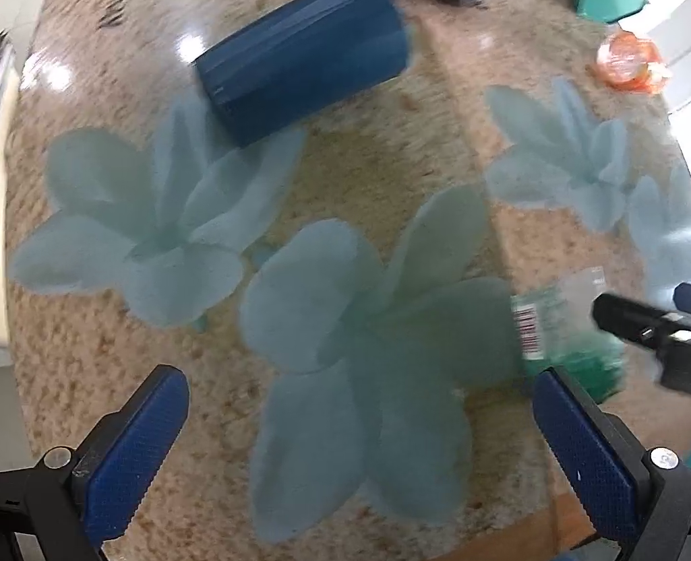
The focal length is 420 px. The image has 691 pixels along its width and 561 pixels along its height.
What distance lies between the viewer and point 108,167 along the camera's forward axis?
0.217m

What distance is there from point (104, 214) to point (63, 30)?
0.170 m

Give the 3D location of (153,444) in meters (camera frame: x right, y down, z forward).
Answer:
(-0.049, 0.042, 0.092)

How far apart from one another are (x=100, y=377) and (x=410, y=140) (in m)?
0.241

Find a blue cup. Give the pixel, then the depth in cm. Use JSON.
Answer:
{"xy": [302, 56], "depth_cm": 19.2}

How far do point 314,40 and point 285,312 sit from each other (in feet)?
0.485

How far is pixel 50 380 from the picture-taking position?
0.625 ft

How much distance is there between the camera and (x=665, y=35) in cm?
50.9

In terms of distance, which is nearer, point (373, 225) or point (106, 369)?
point (106, 369)

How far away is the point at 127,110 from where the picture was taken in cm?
22.4

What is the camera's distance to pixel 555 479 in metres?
0.242

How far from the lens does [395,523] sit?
218 millimetres

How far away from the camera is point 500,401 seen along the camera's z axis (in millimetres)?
244

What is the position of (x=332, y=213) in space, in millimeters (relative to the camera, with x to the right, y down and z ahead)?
(-8, -39, 241)

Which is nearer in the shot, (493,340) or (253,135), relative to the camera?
(253,135)

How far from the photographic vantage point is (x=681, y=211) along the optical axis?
0.321 meters

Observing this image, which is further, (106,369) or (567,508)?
(567,508)

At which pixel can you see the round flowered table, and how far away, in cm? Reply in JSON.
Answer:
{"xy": [376, 181], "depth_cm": 25.0}

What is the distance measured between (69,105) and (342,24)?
0.189 meters
